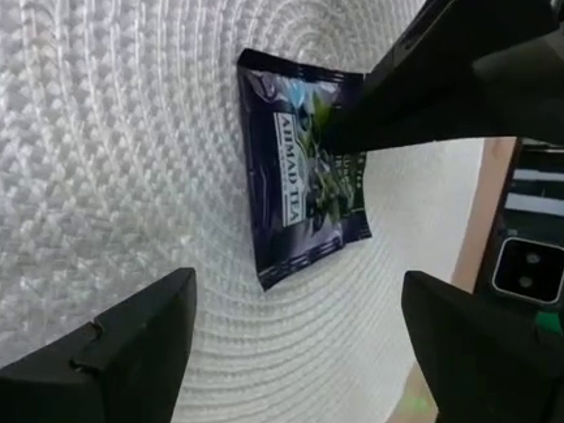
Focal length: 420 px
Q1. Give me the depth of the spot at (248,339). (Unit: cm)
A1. Maybe 13.5 cm.

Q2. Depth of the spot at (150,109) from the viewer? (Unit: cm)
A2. Depth: 9.6 cm.

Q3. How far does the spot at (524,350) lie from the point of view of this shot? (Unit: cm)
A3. It's about 6.6 cm away.

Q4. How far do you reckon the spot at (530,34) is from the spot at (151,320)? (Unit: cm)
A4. It's about 9.9 cm.

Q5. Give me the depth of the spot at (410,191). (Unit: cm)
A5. Approximately 21.0 cm.

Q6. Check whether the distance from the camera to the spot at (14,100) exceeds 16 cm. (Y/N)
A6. N

